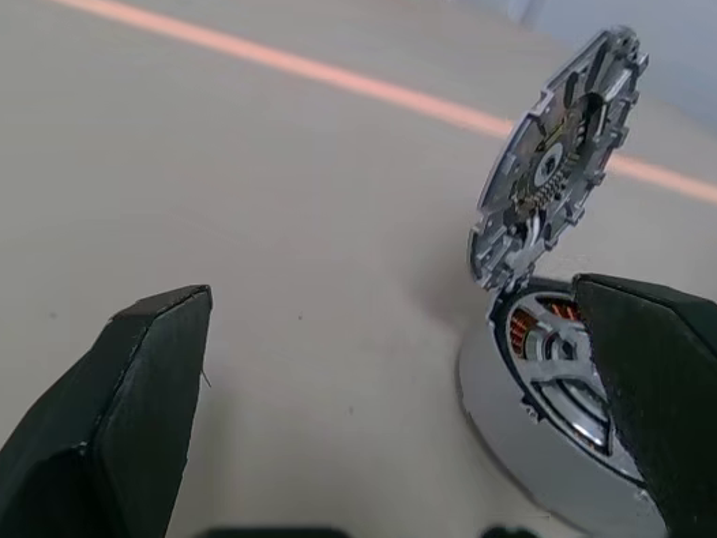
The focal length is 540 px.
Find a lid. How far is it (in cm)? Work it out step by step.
Pixel: (551, 164)
Edges: (484, 285), (629, 29)
Size in the image = sqrt((629 - 484)**2 + (285 - 29)**2) = 294 px
Actual size ~ 8.8 cm
Depth = focal length * actual size / size in the image = 540 * 8.8 / 294 = 16.2 cm
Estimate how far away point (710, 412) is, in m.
0.067
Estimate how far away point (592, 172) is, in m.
0.188
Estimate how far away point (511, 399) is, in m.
0.156
